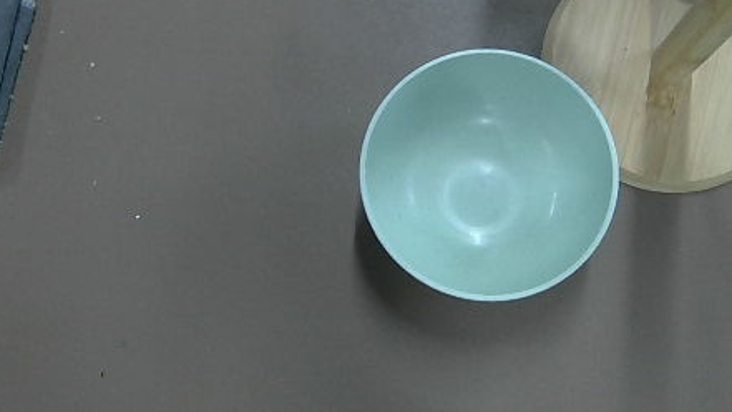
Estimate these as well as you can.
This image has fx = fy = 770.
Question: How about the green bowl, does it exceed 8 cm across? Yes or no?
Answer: yes

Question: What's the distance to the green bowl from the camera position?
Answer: roughly 44.7 cm

